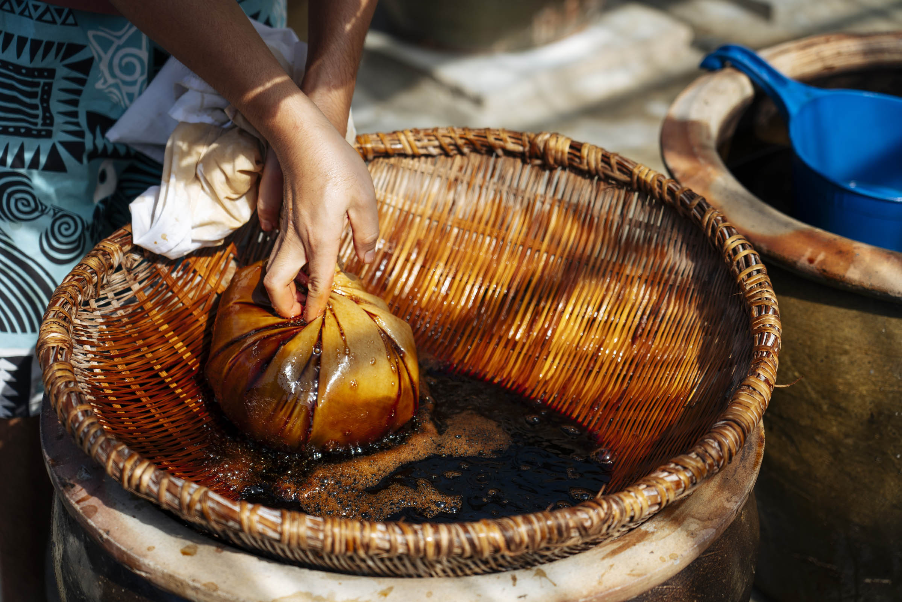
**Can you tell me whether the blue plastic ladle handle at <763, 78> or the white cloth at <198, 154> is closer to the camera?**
It looks like the white cloth is nearer.

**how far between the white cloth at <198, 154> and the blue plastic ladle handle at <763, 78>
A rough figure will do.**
Roughly 56 centimetres in a straight line.

